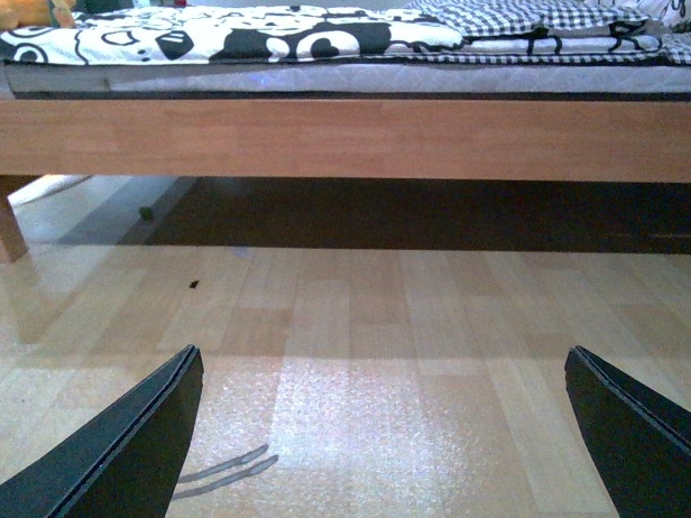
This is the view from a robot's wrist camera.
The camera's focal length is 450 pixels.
Operator: Of pixel 644,67 and pixel 478,460, which one is farther from the camera?
Robot: Pixel 644,67.
Operator: Tell me how far into the scene pixel 401,303 sits, measured from the camera.
Robot: 101.3 cm.
Operator: Estimate the real-world distance between pixel 644,67 and pixel 401,303.
Robot: 70.6 cm.
